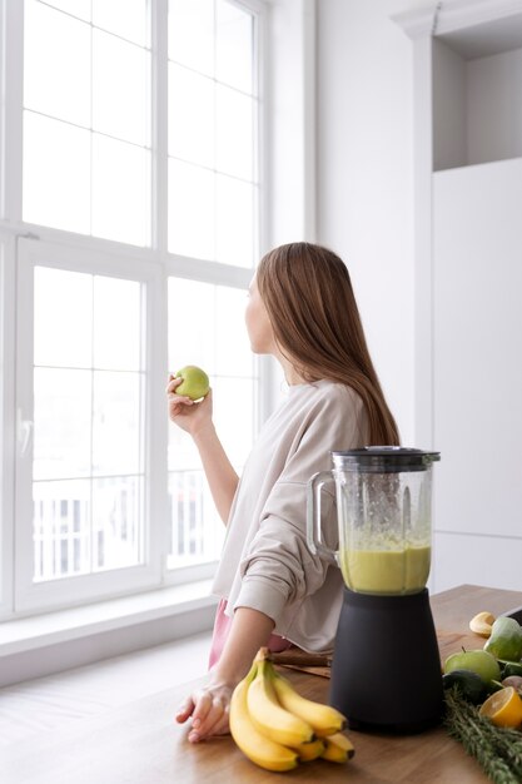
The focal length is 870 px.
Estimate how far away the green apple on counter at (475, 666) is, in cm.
113.6
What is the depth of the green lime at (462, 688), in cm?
109.2
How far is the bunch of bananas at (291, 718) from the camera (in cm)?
91.7
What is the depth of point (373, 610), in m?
1.020
